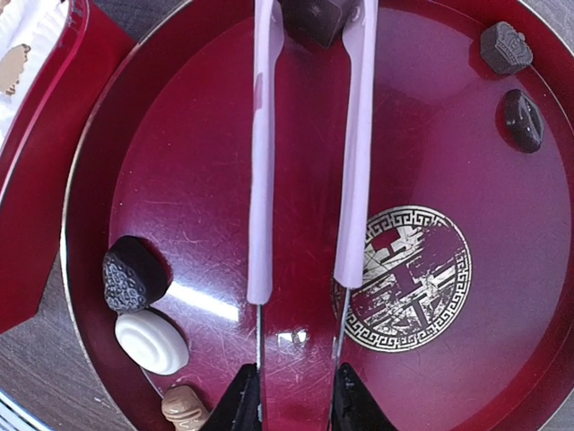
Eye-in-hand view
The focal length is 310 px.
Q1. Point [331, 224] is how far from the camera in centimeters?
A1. Around 12.6 cm

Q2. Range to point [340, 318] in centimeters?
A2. Around 12.8 cm

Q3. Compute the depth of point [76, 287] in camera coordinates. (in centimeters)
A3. Around 10.8 cm

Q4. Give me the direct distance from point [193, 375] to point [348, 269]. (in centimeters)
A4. Around 10.5 cm

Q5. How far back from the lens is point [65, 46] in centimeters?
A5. Around 6.8 cm

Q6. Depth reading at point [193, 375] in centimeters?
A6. Around 13.3 cm

